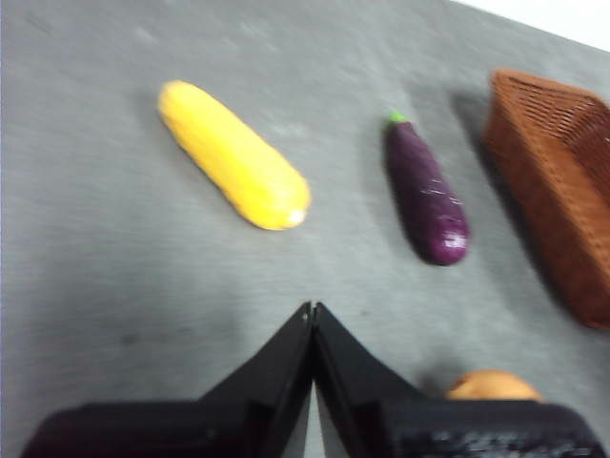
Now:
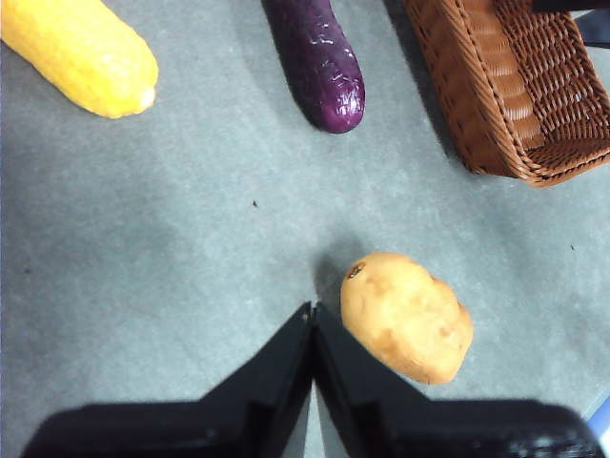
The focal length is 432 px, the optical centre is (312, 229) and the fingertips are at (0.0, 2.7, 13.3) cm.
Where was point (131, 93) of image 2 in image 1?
[286, 209]
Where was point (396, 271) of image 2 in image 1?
[503, 385]
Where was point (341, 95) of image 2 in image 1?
[446, 231]
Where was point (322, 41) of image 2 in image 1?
[431, 191]
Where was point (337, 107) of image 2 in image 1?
[442, 240]
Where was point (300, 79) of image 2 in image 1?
[411, 220]
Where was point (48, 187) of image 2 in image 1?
[213, 272]
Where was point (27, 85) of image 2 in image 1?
[212, 202]
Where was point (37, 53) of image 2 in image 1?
[227, 179]
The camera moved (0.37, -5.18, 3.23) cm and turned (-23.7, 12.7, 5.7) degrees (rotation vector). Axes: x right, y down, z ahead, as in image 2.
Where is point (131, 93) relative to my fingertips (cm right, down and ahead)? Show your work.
In image 1: (286, 209)
Lens distortion: small
Without the rotation = (286, 209) rotated by (23.7, -12.7, -5.7) degrees = (164, 18)
Parallax in y = 18 - 93 = -75 px
Pixels from centre = 18 - 229 = -211 px
Depth = (focal length · move down - pixels from centre · move ahead) / parallax = (432 · (-5.18) - (-211) · 3.23) / (-75) = (-2237.76 - (-681.53)) / (-75) = -1556.23 / (-75) = 20.7 cm
Right of the camera = (x - centre x) · depth / focal length = (131 - 312) · 20.7 / 432 = -8.7 cm
Down from the camera = (y - centre y) · depth / focal length = (93 - 229) · 20.7 / 432 = -6.5 cm
From the fingertips = (right, down, depth) - fingertips = (-8.7, -6.5, 20.7) - (0.0, 2.7, 13.3) = (-8.7, -9.2, 7.4) cm
Between the fingers? no
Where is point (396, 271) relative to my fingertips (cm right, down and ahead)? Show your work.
In image 1: (503, 385)
Lens distortion: small
Without the rotation = (503, 385) rotated by (23.7, -12.7, -5.7) degrees = (394, 183)
Parallax in y = 183 - 271 = -88 px
Pixels from centre = 183 - 229 = -46 px
Depth = (focal length · move down - pixels from centre · move ahead) / parallax = (432 · (-5.18) - (-46) · 3.23) / (-88) = (-2237.76 - (-148.58)) / (-88) = -2089.18 / (-88) = 23.7 cm
Right of the camera = (x - centre x) · depth / focal length = (396 - 312) · 23.7 / 432 = 4.6 cm
Down from the camera = (y - centre y) · depth / focal length = (271 - 229) · 23.7 / 432 = 2.3 cm
From the fingertips = (right, down, depth) - fingertips = (4.6, 2.3, 23.7) - (0.0, 2.7, 13.3) = (4.6, -0.4, 10.4) cm
Between the fingers? no
